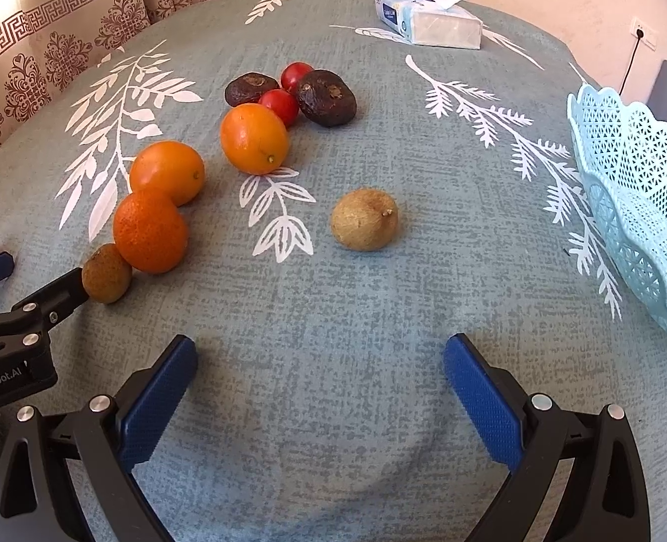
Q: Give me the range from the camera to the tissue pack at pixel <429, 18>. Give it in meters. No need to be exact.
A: The depth is 0.23 meters.
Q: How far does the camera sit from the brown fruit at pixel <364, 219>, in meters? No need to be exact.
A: About 0.12 meters from the camera.
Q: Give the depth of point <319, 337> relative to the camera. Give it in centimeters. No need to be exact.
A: That's 12 centimeters.
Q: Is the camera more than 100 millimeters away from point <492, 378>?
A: Nope.
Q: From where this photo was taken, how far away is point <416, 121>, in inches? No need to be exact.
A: 7 inches.
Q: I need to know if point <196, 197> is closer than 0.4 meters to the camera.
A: Yep.
